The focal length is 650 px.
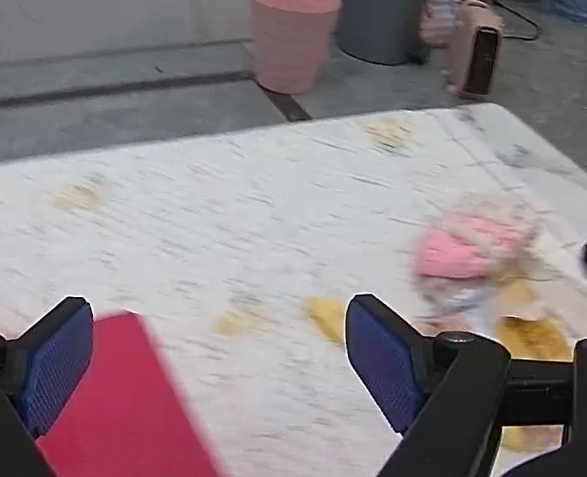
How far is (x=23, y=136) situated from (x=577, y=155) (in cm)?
128.9

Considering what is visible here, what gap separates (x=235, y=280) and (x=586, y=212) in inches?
14.05

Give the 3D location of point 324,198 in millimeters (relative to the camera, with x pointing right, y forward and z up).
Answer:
(27, 562, 34)

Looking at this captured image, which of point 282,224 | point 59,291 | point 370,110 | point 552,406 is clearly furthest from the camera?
point 370,110

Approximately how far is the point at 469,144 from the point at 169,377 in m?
0.501

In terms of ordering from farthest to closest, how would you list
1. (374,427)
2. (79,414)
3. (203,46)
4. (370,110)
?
(203,46) → (370,110) → (374,427) → (79,414)

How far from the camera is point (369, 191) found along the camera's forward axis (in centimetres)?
57.7

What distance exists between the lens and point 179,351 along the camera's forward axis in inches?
16.22

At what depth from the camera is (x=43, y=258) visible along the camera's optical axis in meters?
0.458

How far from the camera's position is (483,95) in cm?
166.6

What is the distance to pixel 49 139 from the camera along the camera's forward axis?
1277mm

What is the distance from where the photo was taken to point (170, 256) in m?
0.479

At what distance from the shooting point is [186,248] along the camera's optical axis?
1.602 ft

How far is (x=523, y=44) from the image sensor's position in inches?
80.32

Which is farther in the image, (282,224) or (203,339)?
(282,224)

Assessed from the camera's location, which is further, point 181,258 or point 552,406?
point 181,258

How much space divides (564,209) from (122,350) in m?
0.479

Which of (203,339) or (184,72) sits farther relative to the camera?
(184,72)

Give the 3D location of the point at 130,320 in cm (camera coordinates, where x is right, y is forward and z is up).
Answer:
(-6.7, 26.6, -3.5)

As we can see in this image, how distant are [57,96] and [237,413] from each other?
1235 millimetres

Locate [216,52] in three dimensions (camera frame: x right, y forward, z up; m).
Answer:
(-0.203, 1.697, 0.500)

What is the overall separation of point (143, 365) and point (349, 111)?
4.349ft

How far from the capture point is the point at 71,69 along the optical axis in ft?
5.021
